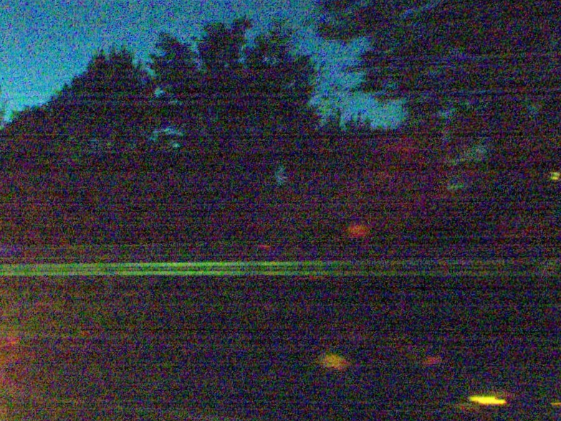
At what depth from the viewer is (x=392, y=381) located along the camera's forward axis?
10.2 m

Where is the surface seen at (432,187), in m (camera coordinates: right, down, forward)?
(3.52, -0.48, 17.65)

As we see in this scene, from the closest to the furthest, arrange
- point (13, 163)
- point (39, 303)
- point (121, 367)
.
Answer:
point (121, 367), point (39, 303), point (13, 163)

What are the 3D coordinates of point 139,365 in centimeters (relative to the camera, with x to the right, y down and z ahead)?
(-230, 242, 1115)

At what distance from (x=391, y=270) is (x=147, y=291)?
19.4 feet

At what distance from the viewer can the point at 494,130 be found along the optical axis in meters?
18.2

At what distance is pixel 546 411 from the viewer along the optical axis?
8.39 meters

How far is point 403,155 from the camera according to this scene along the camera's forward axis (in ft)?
59.2

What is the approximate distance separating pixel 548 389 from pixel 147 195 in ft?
127

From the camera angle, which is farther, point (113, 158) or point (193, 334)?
point (113, 158)

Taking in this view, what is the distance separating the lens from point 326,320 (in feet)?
46.2

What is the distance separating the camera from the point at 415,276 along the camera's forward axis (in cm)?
1418

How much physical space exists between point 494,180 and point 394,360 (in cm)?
675

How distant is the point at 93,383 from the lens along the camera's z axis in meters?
9.21

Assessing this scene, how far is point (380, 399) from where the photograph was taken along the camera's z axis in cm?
873

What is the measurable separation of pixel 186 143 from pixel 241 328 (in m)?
30.2

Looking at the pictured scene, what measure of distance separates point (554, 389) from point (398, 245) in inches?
311

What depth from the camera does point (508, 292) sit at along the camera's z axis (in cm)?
1368

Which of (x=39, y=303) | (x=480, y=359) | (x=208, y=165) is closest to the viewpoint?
(x=480, y=359)

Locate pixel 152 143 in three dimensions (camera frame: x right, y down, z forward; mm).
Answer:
(-8914, -4476, 48575)

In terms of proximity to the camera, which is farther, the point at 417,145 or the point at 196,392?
the point at 417,145

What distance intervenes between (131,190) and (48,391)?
37.6 m

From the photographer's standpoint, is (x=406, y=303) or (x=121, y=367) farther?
(x=406, y=303)
